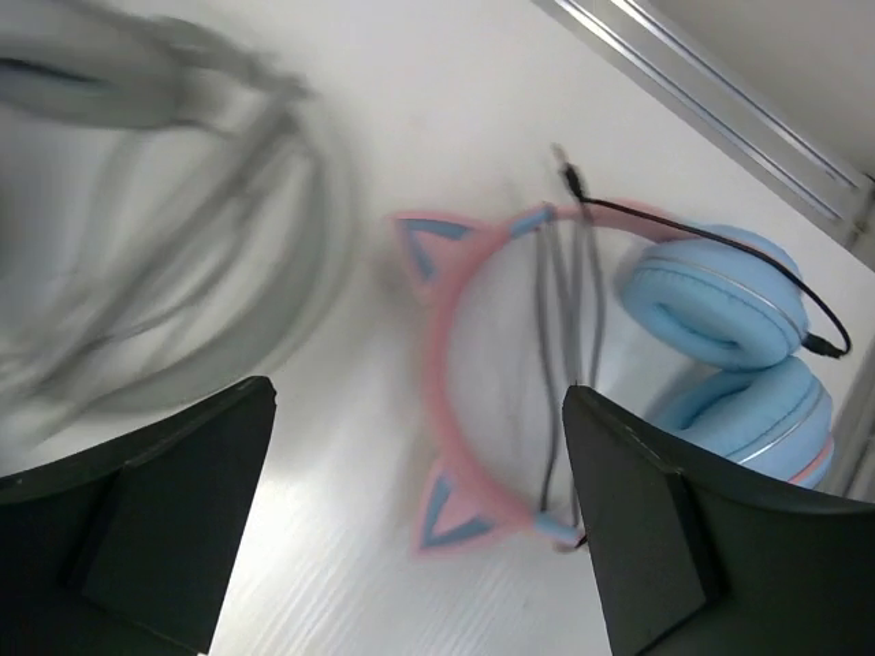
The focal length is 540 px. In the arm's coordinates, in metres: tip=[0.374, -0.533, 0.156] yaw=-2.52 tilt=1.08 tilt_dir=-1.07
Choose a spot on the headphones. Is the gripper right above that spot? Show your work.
Headphones: pixel (712, 293)
Where the gripper would land: (372, 410)
Error right in the picture ≈ 0.150 m
Error up in the picture ≈ 0.054 m
Picture right, in the arm's axes = (cos(yaw), sin(yaw)) = (cos(-2.52), sin(-2.52)) = (-0.813, -0.582)
Picture up, in the arm's axes = (-sin(yaw), cos(yaw)) = (0.582, -0.813)
Move = error right · picture right + error up · picture up = 0.150 · (-0.813, -0.582) + 0.054 · (0.582, -0.813) = (-0.091, -0.131) m
Target = tip + move = (0.374, -0.533) + (-0.091, -0.131) = (0.283, -0.664) m
Distance to move = √((-0.091)² + (-0.131)²) = 0.160 m
Lined up (within 0.02 m)? 0.160 ≥ 0.02, so no
